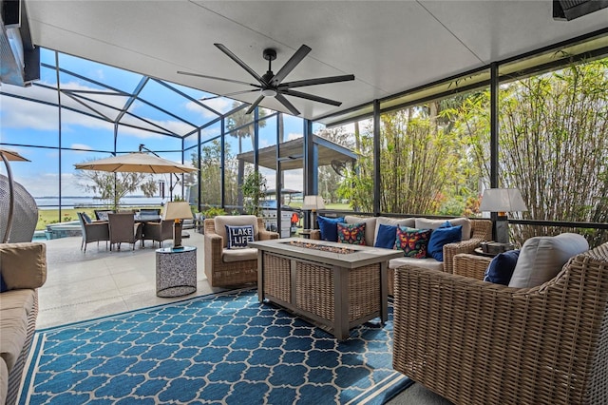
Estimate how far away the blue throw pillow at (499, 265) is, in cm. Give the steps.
Endpoints: (514, 249), (502, 285)
True size ≈ 20.3 cm
Size in pixels = sqrt((514 - 502)^2 + (285 - 249)^2) = 38 px
Focal length ≈ 300 px
Distance = focal length * true size / size in pixels = 300 * 20.3 / 38 = 160.3 cm
